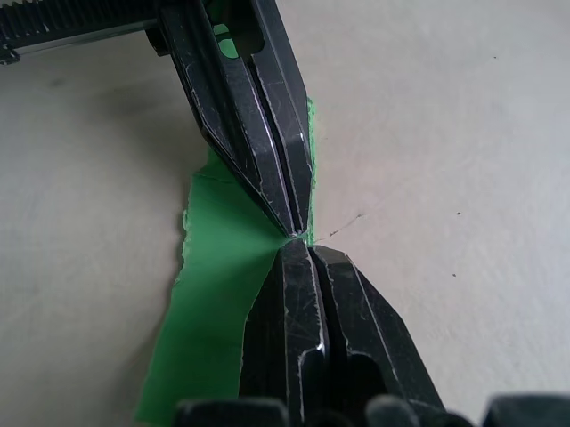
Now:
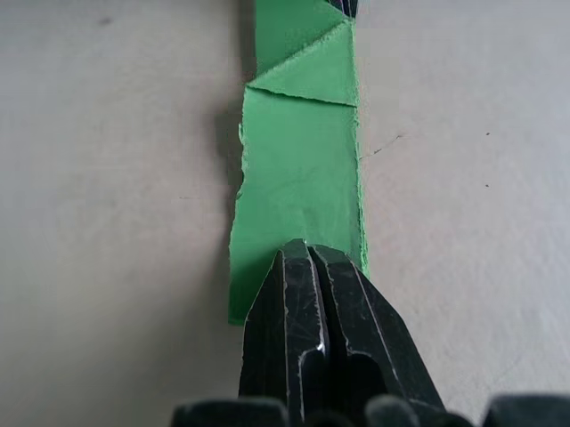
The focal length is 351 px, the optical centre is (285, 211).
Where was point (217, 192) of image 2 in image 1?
[153, 280]
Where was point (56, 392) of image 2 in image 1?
out of view
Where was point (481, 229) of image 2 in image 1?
[446, 325]
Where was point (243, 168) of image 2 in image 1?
[184, 254]
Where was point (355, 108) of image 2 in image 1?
[313, 182]
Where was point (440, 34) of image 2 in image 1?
[408, 102]
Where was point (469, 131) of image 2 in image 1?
[436, 210]
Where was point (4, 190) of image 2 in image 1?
out of view
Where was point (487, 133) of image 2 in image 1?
[456, 213]
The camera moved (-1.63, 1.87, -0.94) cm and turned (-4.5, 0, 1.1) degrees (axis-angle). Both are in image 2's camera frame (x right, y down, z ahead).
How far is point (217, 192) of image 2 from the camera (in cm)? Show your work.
In image 1: (153, 280)
Lens distortion: small
Corrected for the turn = (153, 280) rotated by (4.5, 0, -1.1) degrees = (156, 254)
Parallax in y = 254 - 192 = 62 px
Pixels from centre = 254 - 211 = 43 px
Depth = (focal length × move down - pixels from centre × move ahead) / parallax = (351 × 1.87 - 43 × (-0.94)) / 62 = (656.37 - (-40.42)) / 62 = 696.79 / 62 = 11.2 cm
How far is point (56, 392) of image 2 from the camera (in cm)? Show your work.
In image 1: out of view, so can't triangulate
Estimated depth ≈ 8.9 cm
